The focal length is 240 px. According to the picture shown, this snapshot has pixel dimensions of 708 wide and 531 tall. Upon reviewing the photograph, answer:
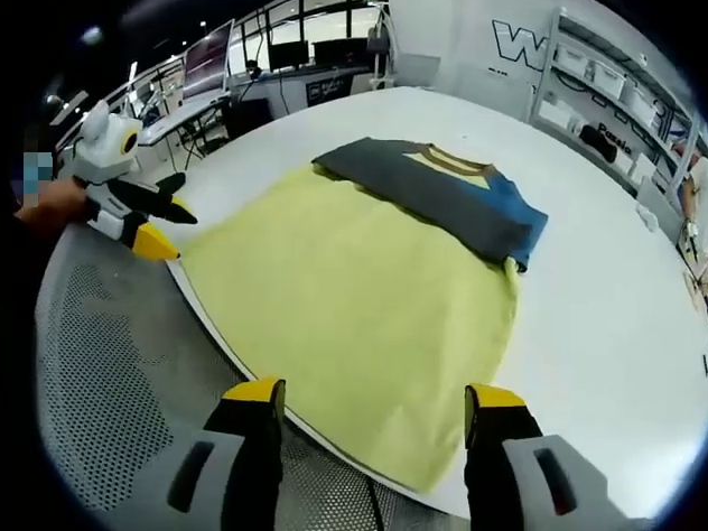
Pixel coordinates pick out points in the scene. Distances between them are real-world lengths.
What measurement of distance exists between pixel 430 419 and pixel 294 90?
7.843 ft

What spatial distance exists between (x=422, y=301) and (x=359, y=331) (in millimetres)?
61

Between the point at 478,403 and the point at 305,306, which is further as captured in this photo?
the point at 305,306

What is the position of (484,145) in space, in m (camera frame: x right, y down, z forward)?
(0.292, -0.281, 0.431)

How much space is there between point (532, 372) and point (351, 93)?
259.8cm

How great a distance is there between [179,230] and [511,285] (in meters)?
0.442

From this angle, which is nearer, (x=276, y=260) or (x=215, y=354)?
(x=215, y=354)

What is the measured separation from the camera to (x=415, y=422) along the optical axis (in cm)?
13.8

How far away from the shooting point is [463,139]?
0.441 metres

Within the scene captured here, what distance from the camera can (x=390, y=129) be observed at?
46.0 cm

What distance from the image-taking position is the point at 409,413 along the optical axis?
0.142m

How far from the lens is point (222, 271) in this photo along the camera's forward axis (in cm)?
23.3

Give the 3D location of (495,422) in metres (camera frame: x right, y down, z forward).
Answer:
(0.051, 0.057, 0.061)

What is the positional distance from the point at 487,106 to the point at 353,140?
44.67 inches

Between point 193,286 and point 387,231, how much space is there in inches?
8.96

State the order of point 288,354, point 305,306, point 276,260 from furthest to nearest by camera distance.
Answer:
point 276,260 → point 305,306 → point 288,354

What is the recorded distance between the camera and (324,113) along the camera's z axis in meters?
0.564

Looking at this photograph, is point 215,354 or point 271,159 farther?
point 271,159

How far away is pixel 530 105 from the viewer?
0.794m

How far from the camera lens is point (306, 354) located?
17.7cm

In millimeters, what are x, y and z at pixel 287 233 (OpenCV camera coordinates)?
(-76, -37, 261)

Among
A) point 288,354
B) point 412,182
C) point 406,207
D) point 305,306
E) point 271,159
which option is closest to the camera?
point 288,354

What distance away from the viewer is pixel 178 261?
0.820 feet
